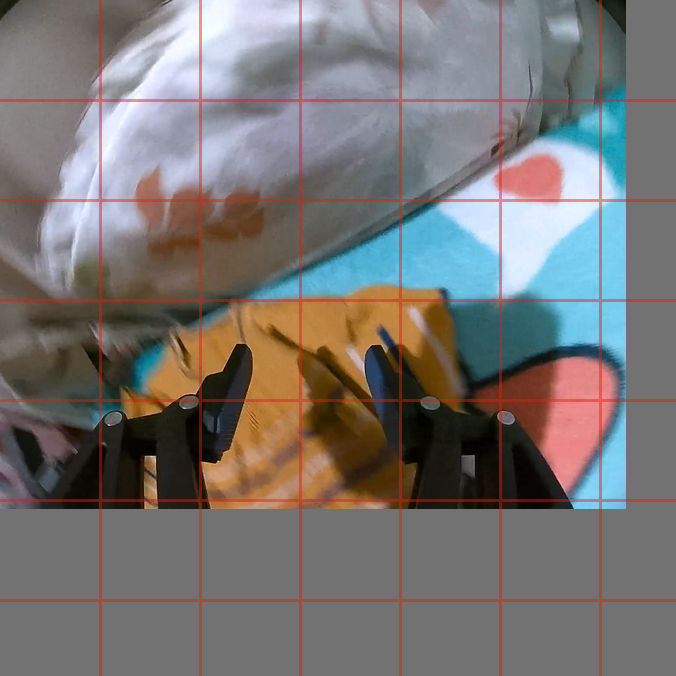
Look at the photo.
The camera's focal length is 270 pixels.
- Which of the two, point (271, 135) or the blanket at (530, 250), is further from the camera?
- That's the blanket at (530, 250).
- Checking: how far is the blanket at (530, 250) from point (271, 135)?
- approx 0.164 meters
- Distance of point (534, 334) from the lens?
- 0.115 meters, roughly.
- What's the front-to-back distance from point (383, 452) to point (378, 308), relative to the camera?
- It's 0.045 meters deeper.
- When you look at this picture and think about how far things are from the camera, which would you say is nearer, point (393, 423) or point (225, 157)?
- Looks like point (393, 423).
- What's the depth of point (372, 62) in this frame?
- About 0.082 meters.
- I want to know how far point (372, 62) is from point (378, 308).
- They're about 0.135 meters apart.
